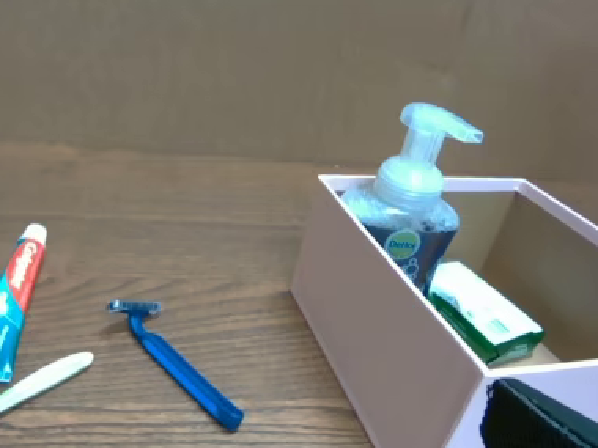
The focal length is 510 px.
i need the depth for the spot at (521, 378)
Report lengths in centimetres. 22.8 cm
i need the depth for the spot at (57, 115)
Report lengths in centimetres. 54.2 cm
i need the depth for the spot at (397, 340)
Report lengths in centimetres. 27.9 cm
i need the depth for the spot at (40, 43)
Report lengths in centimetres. 49.8 cm
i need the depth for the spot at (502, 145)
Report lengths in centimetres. 71.9 cm
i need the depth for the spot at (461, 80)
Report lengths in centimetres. 65.0 cm
